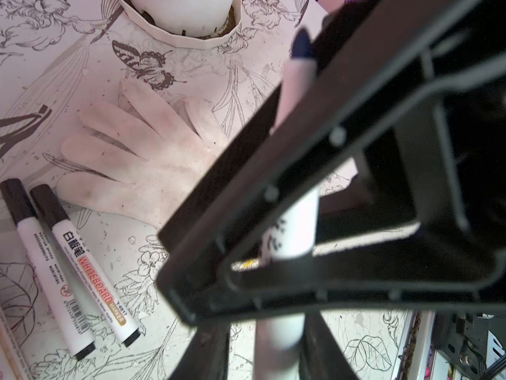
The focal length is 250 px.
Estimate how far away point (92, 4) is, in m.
0.295
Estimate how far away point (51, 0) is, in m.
0.278
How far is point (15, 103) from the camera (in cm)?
22.8
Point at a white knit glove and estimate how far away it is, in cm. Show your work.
Location: (156, 176)
Edges: (122, 215), (160, 96)
Apparent size = sqrt((160 - 122)**2 + (215 - 96)**2) = 125 px
Actual size ~ 12.3 cm
Depth = focal length * actual size / apparent size = 250 * 12.3 / 125 = 24.6 cm
